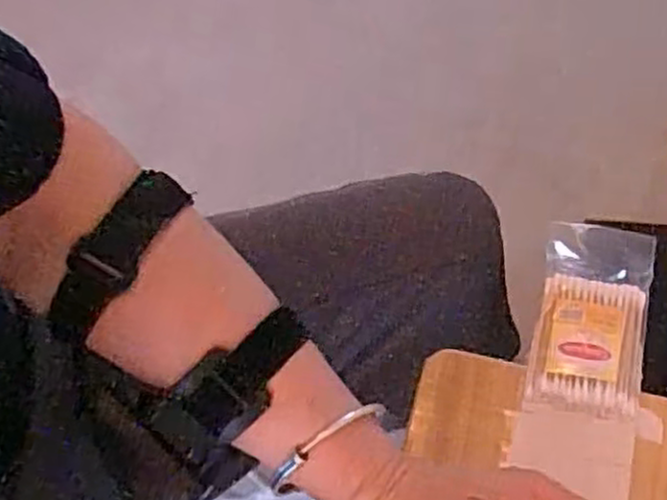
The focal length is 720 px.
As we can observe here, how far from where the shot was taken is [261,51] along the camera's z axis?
5.019ft

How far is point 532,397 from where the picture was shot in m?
0.422

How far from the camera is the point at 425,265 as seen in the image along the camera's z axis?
0.543 meters

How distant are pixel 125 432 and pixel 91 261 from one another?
78 millimetres

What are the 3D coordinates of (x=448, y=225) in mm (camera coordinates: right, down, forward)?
(90, -19, 554)

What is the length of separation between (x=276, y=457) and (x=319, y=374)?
41mm

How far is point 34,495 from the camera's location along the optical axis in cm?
35.5

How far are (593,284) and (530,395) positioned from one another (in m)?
0.079

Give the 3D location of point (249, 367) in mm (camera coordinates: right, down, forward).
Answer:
(-35, 52, 361)

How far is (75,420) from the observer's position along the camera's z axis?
0.356 meters

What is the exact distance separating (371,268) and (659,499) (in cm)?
24.5

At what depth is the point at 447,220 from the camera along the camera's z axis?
556 millimetres

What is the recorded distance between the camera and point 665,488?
1.289 feet

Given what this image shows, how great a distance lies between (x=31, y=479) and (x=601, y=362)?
11.26 inches

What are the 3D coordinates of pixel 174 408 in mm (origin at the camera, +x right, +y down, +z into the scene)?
(-66, 69, 360)

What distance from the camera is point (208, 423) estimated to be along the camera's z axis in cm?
36.2

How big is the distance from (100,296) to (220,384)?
0.065m

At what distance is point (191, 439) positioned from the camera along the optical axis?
36.4 cm
